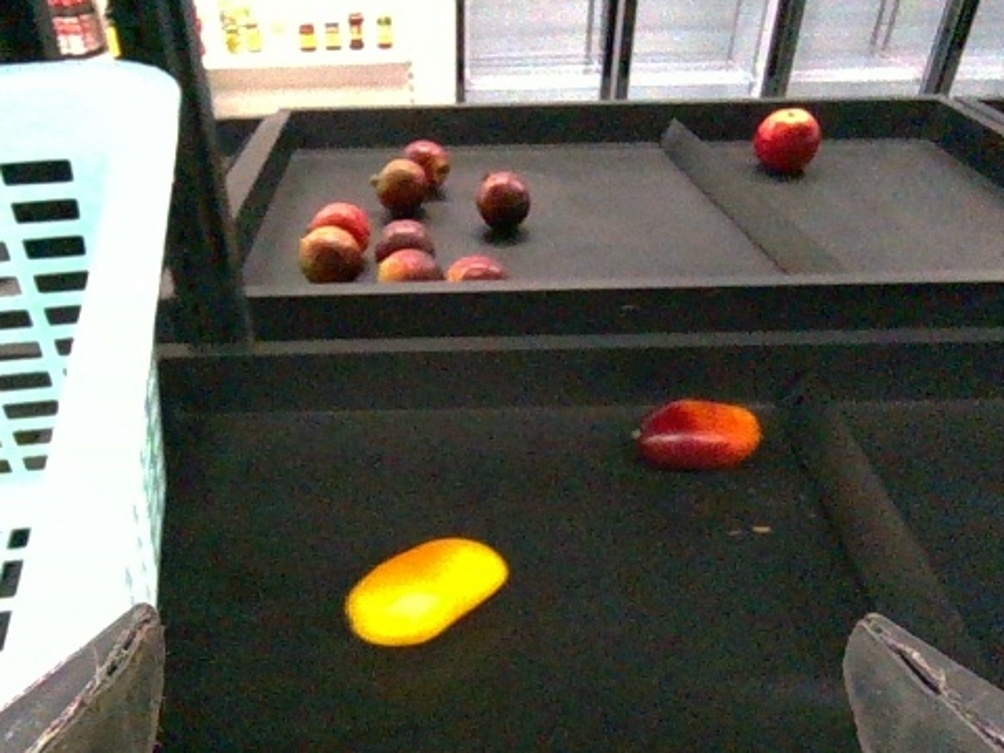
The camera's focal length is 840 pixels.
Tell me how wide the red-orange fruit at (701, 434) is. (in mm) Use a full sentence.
The width across the red-orange fruit at (701, 434) works out to 64 mm.
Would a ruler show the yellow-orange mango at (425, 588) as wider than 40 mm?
yes
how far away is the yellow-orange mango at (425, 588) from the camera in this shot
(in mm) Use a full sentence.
The photo places the yellow-orange mango at (425, 588) at a depth of 574 mm.
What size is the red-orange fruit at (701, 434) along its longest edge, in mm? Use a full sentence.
The longest visible dimension of the red-orange fruit at (701, 434) is 105 mm.
